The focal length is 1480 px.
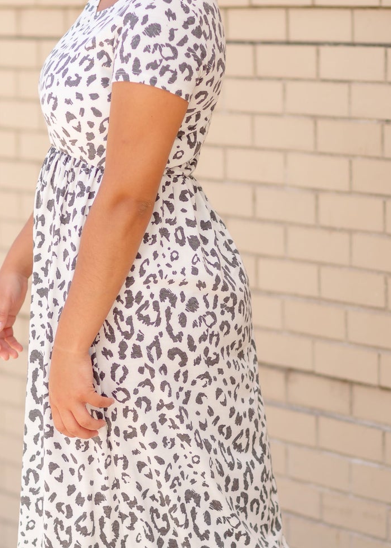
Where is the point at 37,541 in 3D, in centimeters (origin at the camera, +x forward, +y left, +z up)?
(316, 34, -57)

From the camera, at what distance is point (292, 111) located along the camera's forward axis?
4.15m

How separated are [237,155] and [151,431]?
145 cm

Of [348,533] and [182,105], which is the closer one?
[182,105]

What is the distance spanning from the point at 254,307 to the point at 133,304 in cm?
131

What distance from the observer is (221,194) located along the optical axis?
4.42 metres

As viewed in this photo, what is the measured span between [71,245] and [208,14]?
1.83ft

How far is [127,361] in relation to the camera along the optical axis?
308cm

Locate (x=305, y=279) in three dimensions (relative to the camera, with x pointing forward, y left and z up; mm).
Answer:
(4152, -309, -14)

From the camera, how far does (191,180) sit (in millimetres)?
3159

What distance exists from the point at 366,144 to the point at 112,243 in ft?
3.97

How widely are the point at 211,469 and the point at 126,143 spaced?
0.73m

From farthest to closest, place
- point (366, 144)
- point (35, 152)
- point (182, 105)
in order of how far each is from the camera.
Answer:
1. point (35, 152)
2. point (366, 144)
3. point (182, 105)

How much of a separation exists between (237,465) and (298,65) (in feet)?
4.48

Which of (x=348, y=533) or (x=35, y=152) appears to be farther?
(x=35, y=152)

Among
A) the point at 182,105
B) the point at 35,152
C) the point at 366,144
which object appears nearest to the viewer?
the point at 182,105

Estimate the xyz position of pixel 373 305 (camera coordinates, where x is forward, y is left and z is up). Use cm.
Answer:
(395, -48, -8)

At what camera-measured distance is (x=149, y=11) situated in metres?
2.93

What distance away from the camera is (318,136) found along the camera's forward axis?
4064mm

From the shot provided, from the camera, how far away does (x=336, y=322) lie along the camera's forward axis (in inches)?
160

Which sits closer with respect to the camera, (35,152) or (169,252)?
(169,252)

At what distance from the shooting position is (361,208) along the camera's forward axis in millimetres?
3951

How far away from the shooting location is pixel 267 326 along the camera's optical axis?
169 inches
